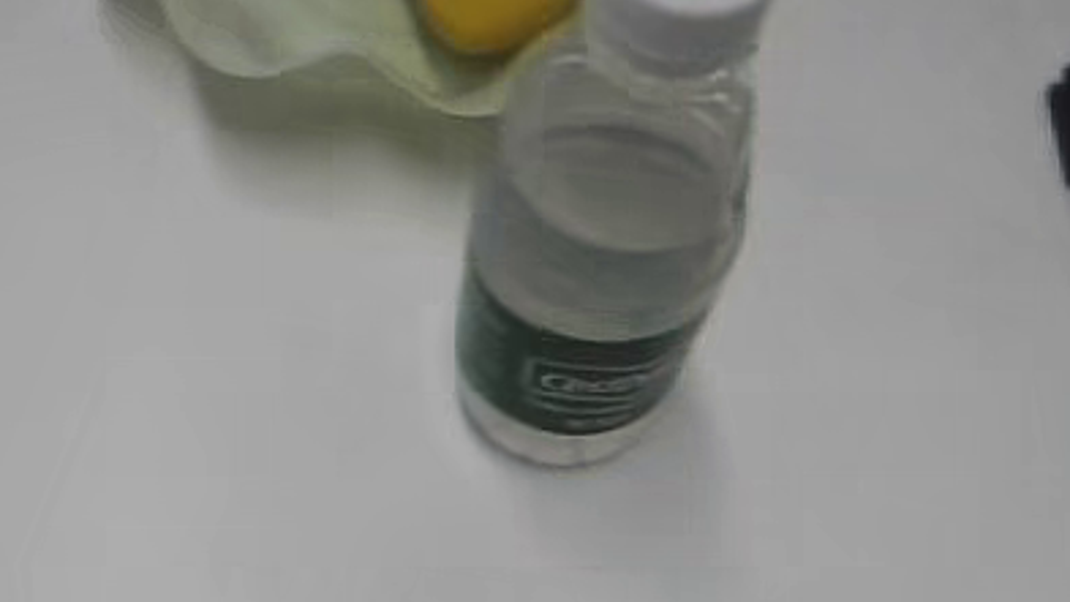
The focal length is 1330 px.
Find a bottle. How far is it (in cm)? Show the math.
Position in the image: (608, 211)
Edges: (503, 129), (743, 209)
Apparent size = √((743 - 503)² + (209 - 129)²) = 253 px
Real size ≈ 5.3 cm
Distance = focal length × real size / apparent size = 1330 × 5.3 / 253 = 27.9 cm
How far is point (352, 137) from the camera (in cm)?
40.9
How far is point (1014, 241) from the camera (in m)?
0.411
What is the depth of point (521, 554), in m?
0.360
